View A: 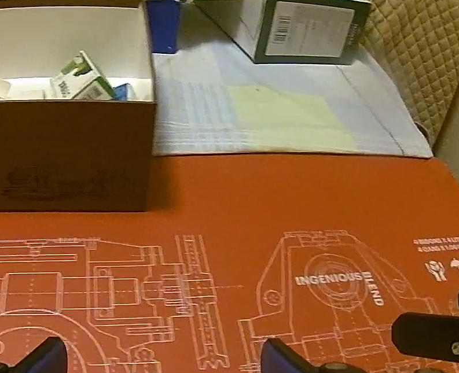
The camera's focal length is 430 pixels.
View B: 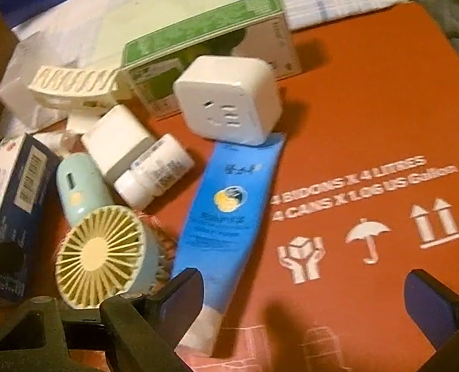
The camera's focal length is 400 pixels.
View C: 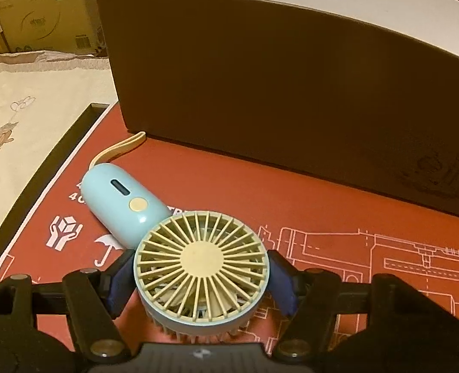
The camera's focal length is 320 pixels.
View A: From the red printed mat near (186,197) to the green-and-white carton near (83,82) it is 16 cm.
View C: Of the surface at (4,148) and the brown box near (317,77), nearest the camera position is the brown box near (317,77).
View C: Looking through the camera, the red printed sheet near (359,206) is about 21 cm away.
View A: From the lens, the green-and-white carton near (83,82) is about 41 cm away.
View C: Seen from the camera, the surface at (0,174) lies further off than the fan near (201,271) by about 43 cm.
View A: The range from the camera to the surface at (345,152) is 53 cm.
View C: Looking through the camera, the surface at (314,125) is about 19 cm away.
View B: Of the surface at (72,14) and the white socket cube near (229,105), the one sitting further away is the surface at (72,14).
